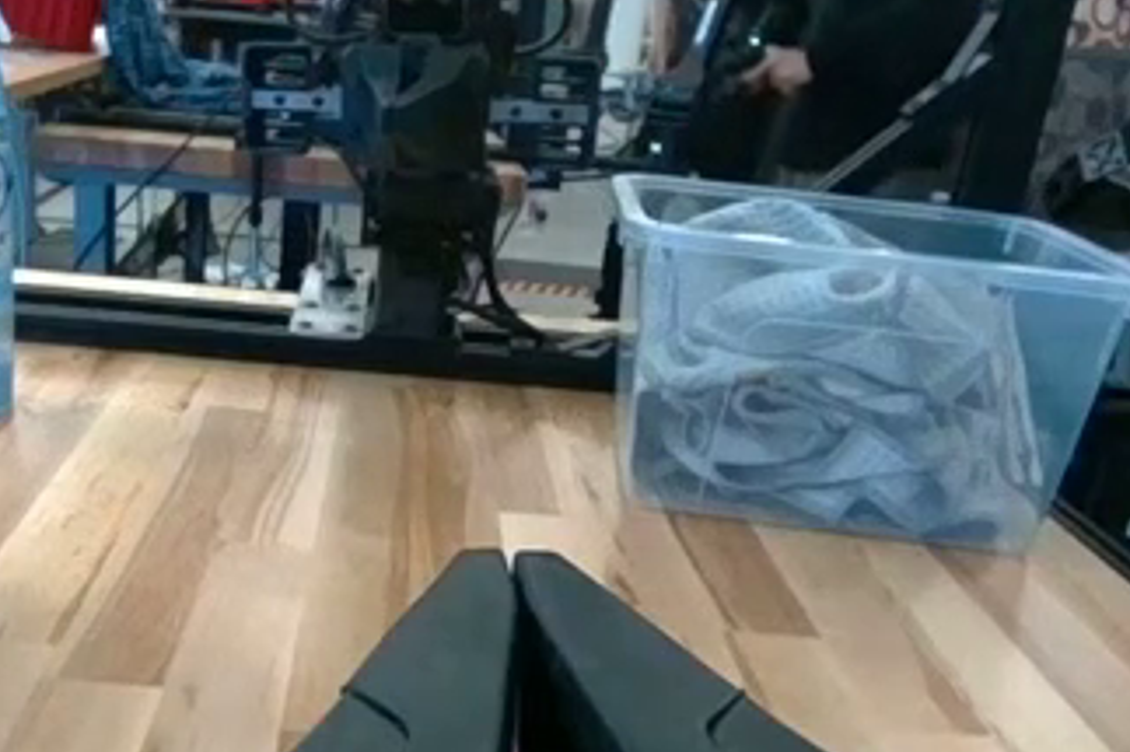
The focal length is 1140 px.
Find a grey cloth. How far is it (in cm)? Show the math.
Position in the image: (834, 403)
Opposite edges: (633, 386), (1028, 403)
Size in the image = √((1028 − 633)² + (403 − 386)²) = 395 px
Actual size ≈ 19.1 cm
Distance = focal length × actual size / size in the image = 1140 × 19.1 / 395 = 55.1 cm
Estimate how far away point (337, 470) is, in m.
0.609
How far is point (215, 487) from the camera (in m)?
0.575
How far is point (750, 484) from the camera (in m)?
0.593
